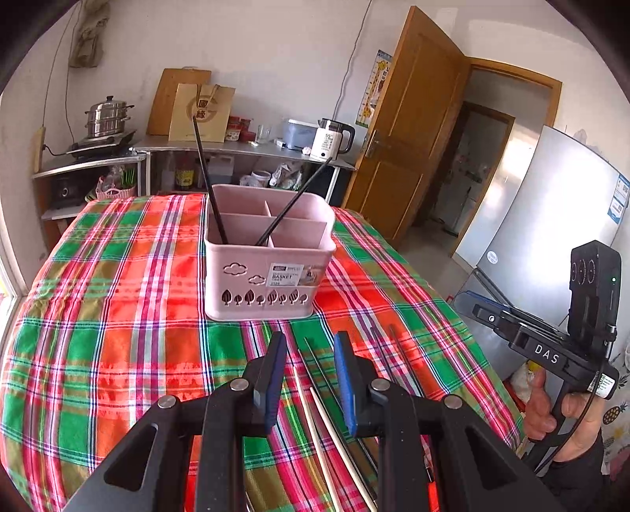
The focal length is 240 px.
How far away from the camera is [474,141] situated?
8.551 feet

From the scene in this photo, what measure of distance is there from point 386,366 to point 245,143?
1.322 metres

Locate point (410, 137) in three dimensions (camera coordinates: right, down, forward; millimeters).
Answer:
(650, -910, 1311)

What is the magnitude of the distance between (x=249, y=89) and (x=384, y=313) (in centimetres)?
151.0

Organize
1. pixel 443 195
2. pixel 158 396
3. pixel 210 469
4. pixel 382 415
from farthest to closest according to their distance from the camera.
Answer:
pixel 443 195 > pixel 158 396 > pixel 382 415 > pixel 210 469

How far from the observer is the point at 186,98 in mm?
831

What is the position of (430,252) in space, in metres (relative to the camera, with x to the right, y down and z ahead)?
(1.392, -0.278, 2.610)

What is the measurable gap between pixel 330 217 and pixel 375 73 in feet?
5.867

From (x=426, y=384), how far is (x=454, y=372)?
0.070 meters

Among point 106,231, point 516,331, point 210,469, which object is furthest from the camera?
point 106,231

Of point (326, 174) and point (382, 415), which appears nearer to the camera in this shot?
point (382, 415)

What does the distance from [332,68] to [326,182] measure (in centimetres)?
85.4

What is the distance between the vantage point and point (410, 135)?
1301 mm

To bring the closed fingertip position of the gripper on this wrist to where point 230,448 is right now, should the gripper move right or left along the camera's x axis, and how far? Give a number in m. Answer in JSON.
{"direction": "left", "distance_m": 0.021}

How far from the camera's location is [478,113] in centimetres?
205.4

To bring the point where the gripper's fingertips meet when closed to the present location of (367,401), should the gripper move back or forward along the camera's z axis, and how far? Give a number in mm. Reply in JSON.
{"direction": "back", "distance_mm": 59}

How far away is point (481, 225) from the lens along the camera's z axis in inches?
89.46

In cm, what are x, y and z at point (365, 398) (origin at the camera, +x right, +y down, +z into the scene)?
(1.8, 4.1, 7.2)

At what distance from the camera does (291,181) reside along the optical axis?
152.0 centimetres

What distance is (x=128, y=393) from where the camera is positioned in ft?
0.556

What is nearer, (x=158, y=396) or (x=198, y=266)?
(x=158, y=396)

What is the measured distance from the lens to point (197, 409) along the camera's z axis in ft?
0.216

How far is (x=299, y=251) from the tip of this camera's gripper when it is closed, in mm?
139

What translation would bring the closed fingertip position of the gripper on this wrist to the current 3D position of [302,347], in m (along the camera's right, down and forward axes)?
(-0.011, 0.053, 0.158)

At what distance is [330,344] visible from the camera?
30.4 centimetres

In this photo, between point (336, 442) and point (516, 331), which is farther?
point (336, 442)

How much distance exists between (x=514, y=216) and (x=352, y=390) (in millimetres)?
1078
